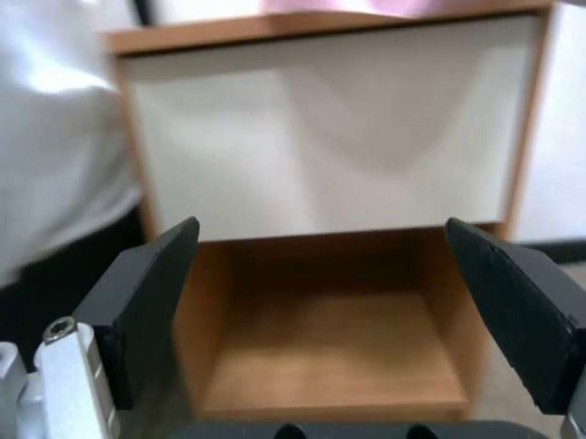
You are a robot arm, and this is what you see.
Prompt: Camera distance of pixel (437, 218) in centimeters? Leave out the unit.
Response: 30.1

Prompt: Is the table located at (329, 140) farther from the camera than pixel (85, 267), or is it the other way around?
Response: pixel (85, 267)

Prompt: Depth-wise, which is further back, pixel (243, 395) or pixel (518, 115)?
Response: pixel (243, 395)

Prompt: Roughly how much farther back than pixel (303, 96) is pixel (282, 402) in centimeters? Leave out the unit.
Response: 16.8

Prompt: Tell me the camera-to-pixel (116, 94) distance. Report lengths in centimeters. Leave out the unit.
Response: 27.9

